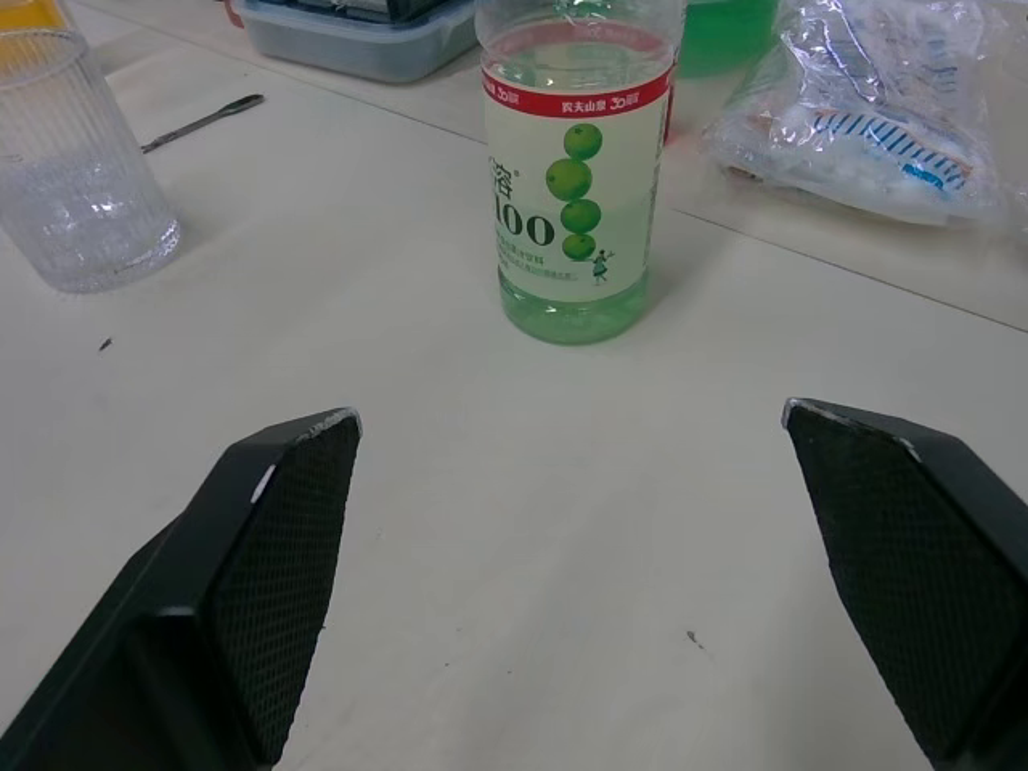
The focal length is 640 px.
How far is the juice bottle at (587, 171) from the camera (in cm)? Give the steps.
Actual size ≈ 5.8 cm
Endpoints: (492, 171), (657, 171)
Apparent size = 657 - 492 = 165 px
Distance = focal length * actual size / apparent size = 640 * 5.8 / 165 = 22.5 cm
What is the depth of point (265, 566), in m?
0.07
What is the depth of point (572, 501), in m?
0.21
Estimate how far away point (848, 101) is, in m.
0.29
